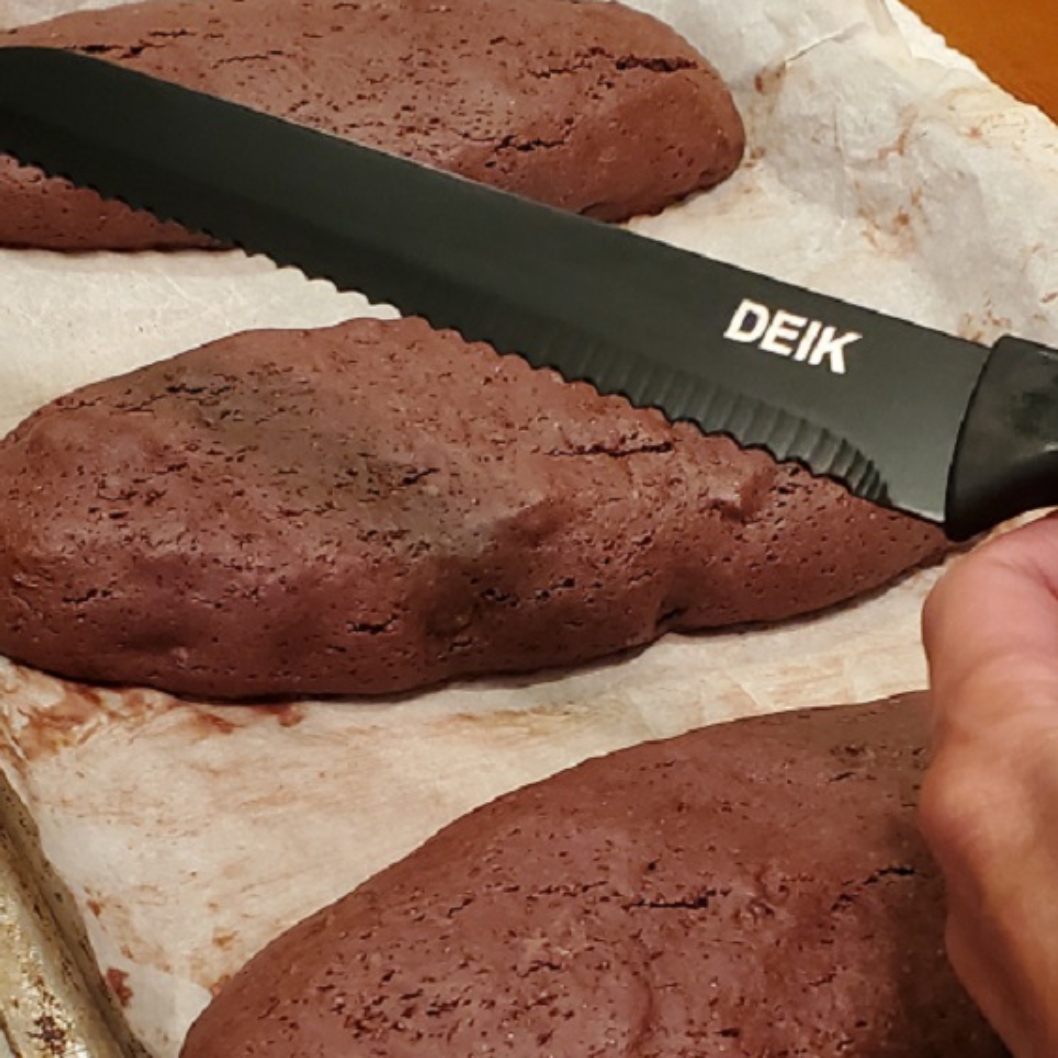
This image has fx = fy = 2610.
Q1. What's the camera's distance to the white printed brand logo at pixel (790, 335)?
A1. 49.0 cm

